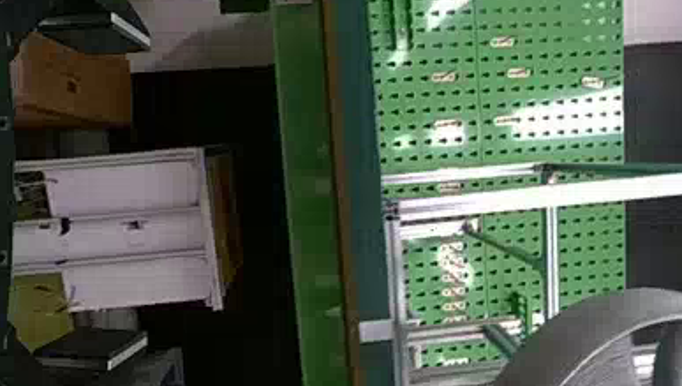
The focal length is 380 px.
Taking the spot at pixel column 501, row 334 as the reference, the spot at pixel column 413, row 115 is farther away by 682 millimetres.
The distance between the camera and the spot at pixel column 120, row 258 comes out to 811 millimetres.
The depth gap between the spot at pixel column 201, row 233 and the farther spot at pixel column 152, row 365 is 258 millimetres.
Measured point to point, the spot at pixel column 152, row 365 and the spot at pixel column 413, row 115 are 1083 millimetres apart.
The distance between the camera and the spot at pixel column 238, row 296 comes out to 1244 millimetres.
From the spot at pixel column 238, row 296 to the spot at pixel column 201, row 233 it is 488 millimetres.
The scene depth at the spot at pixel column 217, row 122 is 1188 millimetres.
